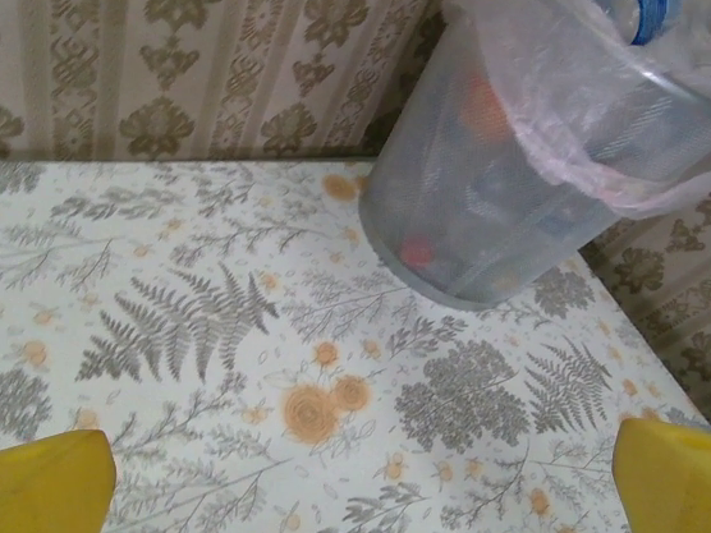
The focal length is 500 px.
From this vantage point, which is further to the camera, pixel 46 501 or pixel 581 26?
pixel 581 26

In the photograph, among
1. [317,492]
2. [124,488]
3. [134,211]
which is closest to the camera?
[124,488]

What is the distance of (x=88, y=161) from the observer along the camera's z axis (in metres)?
0.453

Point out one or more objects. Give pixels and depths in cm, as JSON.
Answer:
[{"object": "bin", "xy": [486, 203], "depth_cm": 41.3}]

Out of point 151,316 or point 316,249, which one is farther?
point 316,249

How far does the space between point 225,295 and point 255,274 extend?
1.45 inches

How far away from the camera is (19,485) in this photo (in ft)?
0.232

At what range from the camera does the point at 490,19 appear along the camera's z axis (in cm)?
34.0

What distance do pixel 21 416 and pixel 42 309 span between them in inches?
2.98

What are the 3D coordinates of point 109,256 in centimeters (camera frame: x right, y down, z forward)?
(-19.3, -0.8, 38.7)

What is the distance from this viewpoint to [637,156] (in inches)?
13.62

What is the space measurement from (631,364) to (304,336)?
0.414 metres

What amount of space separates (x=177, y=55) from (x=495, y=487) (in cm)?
44.6

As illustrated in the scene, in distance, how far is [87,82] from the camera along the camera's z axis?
39.3cm

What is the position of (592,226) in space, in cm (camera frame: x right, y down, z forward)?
(20.1, -3.4, 42.2)

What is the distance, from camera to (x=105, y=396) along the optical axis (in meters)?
0.324

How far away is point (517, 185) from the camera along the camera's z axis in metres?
0.387

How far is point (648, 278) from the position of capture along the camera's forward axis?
2.281ft
